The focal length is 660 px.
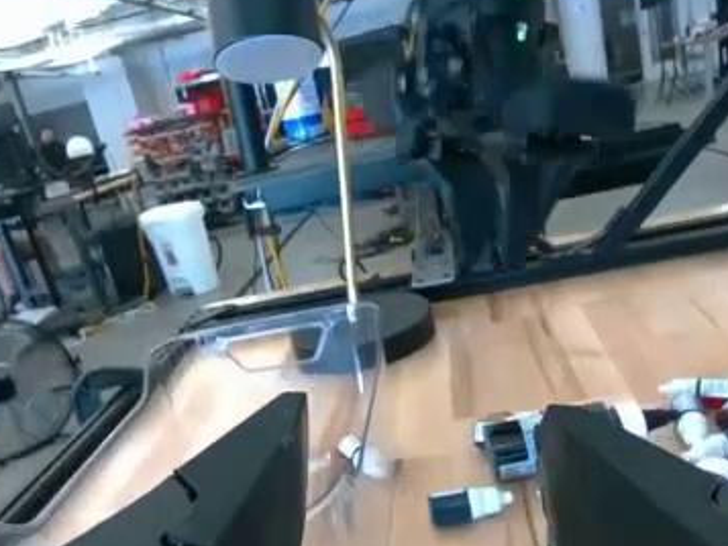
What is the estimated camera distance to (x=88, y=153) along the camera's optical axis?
4477 mm

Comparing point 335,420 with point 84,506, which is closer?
point 84,506

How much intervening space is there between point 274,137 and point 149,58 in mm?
3543

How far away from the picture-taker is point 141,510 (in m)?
0.065

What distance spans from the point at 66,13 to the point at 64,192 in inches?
54.90

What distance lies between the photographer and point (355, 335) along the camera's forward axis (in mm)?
477

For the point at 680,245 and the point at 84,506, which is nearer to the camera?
the point at 84,506

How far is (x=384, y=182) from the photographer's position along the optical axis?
91.5cm

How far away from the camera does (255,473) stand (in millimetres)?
73

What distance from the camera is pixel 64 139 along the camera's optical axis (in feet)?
14.556

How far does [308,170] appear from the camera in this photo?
1.208 m

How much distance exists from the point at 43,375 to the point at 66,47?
2690 mm

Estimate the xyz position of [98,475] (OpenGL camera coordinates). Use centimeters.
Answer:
(-17.1, -13.1, -41.8)

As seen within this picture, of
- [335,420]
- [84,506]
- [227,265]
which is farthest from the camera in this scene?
[227,265]

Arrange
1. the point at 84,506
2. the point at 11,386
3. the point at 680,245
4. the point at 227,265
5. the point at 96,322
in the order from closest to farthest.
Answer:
1. the point at 84,506
2. the point at 680,245
3. the point at 11,386
4. the point at 96,322
5. the point at 227,265

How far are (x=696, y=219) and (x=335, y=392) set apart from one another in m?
0.489

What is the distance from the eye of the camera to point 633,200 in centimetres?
71.3

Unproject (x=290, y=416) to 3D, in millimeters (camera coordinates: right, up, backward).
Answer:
(-11, -21, -94)

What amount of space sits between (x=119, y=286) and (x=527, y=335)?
3861 mm

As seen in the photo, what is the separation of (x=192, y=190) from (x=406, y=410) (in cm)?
418.2

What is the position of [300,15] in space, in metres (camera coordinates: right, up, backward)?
(-0.054, 0.220, -0.578)

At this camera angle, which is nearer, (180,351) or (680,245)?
(180,351)

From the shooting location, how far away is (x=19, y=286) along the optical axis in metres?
3.742
